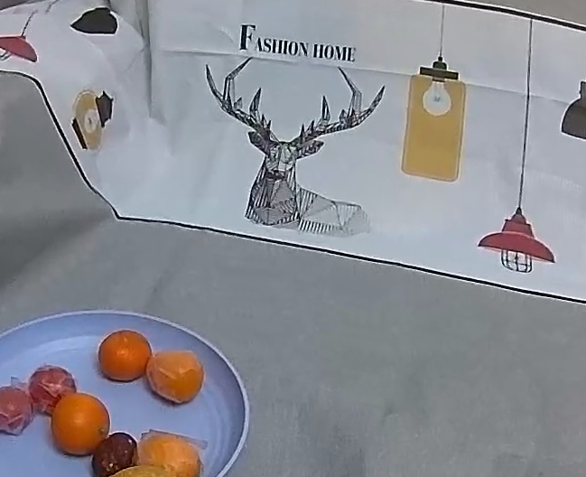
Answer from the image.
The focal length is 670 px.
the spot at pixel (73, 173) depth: 61.1 centimetres
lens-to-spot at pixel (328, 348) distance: 51.7 centimetres
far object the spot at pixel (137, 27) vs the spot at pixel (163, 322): The spot at pixel (137, 27)
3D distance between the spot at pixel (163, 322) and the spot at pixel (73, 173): 21.2 centimetres
